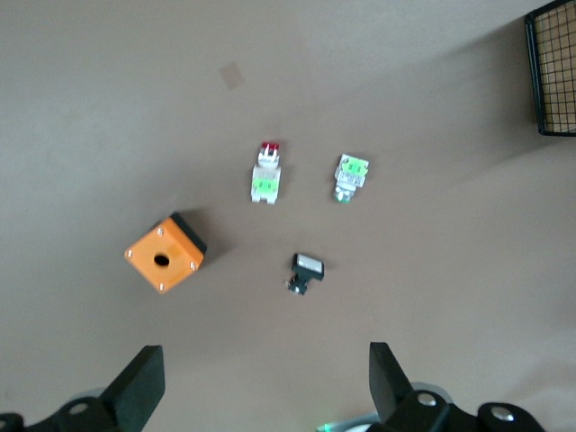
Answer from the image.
<question>How far is the surface at <292, 277> from where the picture was taken?</question>
<answer>21.8 inches</answer>
<question>How far is the surface at <308, 277> to the surface at <552, 19>?</question>
<answer>18.0 inches</answer>
<question>is the surface at <234, 62> more distant from the lens than the surface at <308, 277>
(yes/no)</question>
<answer>no</answer>
<question>Calculate the distance from the surface at <284, 334> to the surface at <292, 277>.</question>
<answer>4.6 inches</answer>
<question>Please report the distance between the lens and the surface at <536, 200>.</question>
<answer>20.6 inches</answer>
<question>Who is nearer to the camera, the surface at <552, 19> or the surface at <284, 334>?</question>
<answer>the surface at <552, 19></answer>
<question>How far is the surface at <454, 158> from me, looking through this camera?</question>
<answer>19.7 inches</answer>
